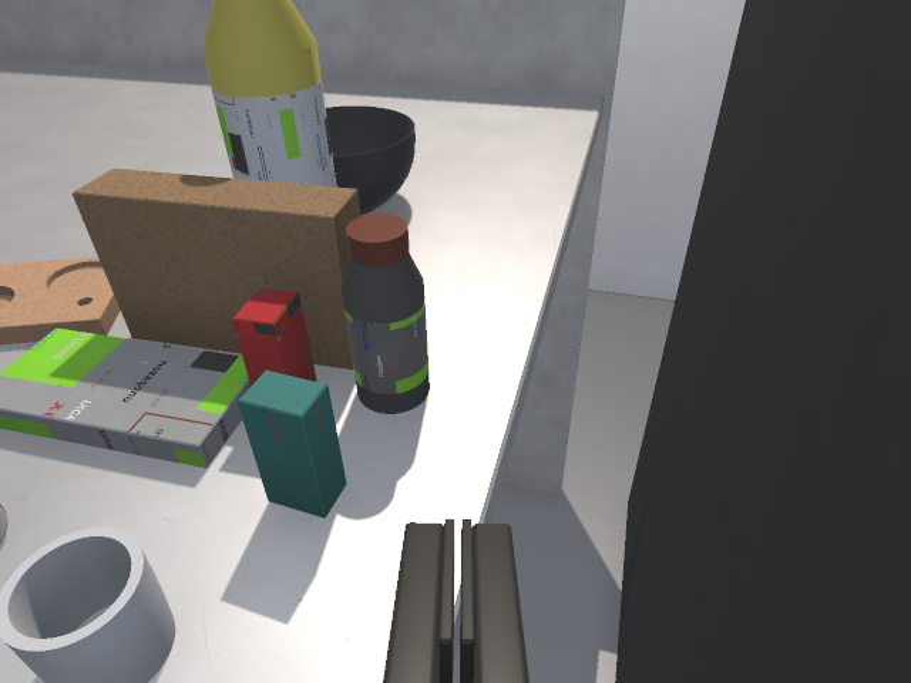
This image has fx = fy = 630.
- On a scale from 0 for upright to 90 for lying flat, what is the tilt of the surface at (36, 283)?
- 90°
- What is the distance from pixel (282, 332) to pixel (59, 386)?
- 137 millimetres
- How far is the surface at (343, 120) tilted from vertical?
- 4°
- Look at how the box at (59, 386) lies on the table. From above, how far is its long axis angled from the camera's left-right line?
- 14°
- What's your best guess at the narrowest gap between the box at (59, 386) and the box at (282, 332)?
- 4 millimetres
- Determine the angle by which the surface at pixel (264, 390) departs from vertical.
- 90°
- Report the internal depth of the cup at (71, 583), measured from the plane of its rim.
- 42 millimetres
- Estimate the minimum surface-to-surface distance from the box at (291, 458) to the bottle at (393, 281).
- 52 millimetres
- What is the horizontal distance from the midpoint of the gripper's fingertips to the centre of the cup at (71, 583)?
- 152 millimetres
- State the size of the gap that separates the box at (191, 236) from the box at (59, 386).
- 19 millimetres
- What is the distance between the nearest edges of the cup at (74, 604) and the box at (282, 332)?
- 113 millimetres
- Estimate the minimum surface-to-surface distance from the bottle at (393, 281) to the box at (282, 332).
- 26 millimetres
